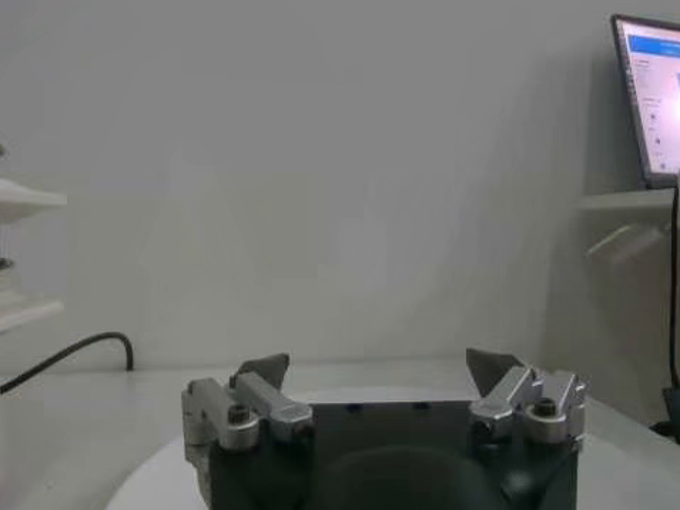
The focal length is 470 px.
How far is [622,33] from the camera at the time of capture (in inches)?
23.77

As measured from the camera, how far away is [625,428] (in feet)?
1.335

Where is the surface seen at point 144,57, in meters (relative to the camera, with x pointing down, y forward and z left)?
(-0.230, 0.560, 0.227)

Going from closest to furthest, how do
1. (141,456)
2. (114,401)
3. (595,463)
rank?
1. (595,463)
2. (141,456)
3. (114,401)

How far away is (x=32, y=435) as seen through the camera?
1.305 feet

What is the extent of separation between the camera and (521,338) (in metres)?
0.646

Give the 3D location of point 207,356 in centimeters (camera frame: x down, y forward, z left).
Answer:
(12.6, 59.0, 16.3)

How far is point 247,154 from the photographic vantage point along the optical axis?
582mm

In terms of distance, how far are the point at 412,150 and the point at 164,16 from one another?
0.335m

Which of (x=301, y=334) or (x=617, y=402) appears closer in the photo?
(x=301, y=334)

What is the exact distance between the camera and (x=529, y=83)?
24.81 inches

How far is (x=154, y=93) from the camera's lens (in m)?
0.564

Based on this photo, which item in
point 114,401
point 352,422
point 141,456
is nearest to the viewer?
point 352,422

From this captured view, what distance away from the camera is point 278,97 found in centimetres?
58.3

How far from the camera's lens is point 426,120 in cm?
61.2

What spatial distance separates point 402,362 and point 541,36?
18.96 inches

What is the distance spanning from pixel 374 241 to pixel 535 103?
0.296 meters

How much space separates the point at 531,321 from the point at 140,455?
0.512m

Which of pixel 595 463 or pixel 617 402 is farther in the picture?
pixel 617 402

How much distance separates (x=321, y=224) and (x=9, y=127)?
0.367 m

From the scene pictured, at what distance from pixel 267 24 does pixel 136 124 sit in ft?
0.645

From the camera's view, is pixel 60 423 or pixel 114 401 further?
pixel 114 401

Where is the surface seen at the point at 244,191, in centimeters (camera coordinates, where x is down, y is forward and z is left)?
(-7.8, 58.4, 11.6)
